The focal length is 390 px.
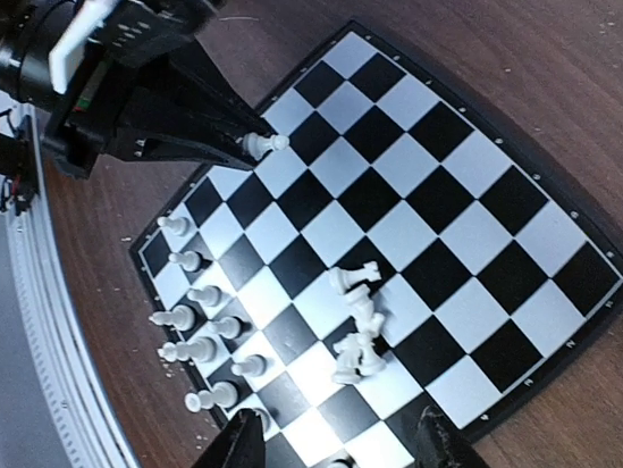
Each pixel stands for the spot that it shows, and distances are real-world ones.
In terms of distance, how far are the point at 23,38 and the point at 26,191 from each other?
0.45 m

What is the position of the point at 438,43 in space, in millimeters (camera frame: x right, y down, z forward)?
(94, -142, 253)

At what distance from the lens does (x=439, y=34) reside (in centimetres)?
25.4

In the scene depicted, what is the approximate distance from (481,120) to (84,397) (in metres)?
0.46

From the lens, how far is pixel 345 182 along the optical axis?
247 mm

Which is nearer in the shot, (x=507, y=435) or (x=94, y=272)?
(x=507, y=435)

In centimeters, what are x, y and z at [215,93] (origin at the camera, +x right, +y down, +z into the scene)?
(-4.8, -6.9, 17.9)

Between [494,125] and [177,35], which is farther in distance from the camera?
[494,125]

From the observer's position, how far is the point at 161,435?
0.30 m

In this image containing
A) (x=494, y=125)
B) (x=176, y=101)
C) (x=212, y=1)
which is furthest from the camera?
(x=494, y=125)

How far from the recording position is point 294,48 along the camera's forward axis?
0.31 meters

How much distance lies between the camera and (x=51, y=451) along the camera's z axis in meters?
0.37

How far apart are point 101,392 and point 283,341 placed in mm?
244

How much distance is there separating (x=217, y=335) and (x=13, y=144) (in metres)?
0.50

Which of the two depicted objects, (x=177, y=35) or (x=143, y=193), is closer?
(x=177, y=35)

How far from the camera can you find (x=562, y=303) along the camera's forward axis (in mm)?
179

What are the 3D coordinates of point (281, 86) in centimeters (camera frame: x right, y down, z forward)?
(-2.4, -11.4, 28.6)

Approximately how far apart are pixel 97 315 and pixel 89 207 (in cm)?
12.6

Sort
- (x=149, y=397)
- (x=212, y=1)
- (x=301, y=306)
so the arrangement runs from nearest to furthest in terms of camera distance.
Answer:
(x=212, y=1)
(x=301, y=306)
(x=149, y=397)

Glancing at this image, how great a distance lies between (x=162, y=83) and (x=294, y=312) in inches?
6.24

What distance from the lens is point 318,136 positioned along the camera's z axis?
26.3cm

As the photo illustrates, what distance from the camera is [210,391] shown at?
0.26 metres

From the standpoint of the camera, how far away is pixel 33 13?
129 mm
